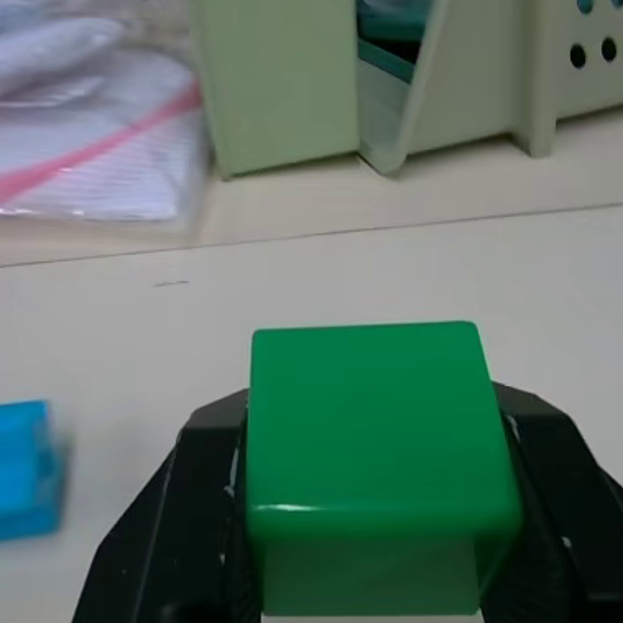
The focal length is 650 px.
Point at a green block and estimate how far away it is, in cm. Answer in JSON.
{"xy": [370, 459], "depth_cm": 6.9}
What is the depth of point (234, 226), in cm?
29.8
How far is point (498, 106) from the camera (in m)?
0.301
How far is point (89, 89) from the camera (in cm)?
33.3
